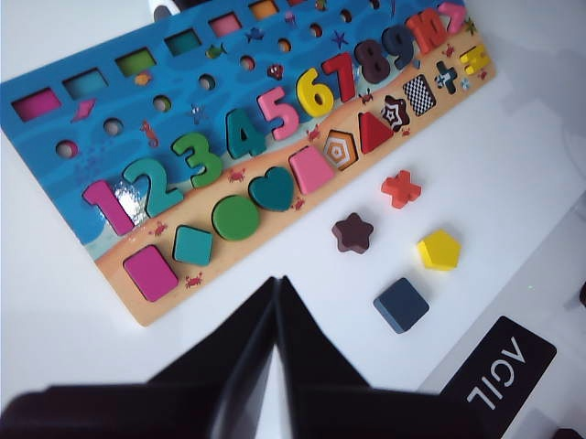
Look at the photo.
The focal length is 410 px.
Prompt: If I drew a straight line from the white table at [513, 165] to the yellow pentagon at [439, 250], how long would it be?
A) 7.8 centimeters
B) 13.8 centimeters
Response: B

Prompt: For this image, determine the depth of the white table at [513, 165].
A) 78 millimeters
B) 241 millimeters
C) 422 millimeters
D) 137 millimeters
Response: C

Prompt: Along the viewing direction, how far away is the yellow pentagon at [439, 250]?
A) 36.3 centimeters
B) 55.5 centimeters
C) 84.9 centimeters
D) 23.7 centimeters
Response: A

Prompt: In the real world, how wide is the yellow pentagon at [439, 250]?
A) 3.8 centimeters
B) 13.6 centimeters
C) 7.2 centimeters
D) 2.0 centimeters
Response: A

